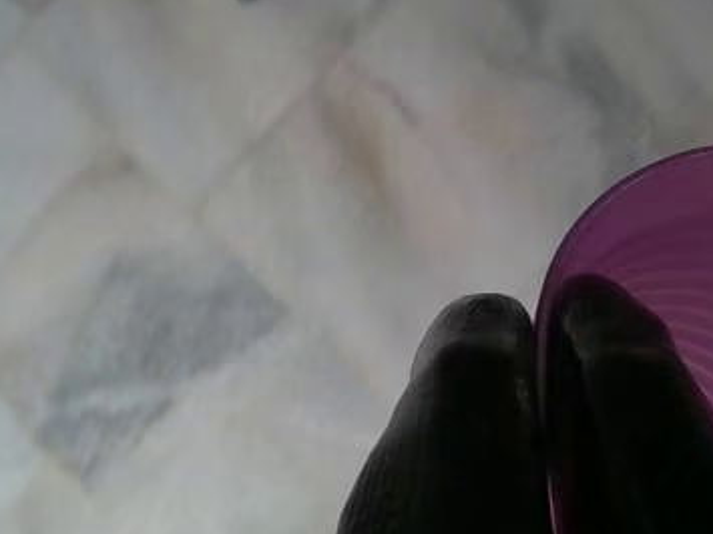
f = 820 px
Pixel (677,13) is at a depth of 73 cm.
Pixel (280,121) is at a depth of 81 cm.
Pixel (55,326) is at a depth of 84 cm.
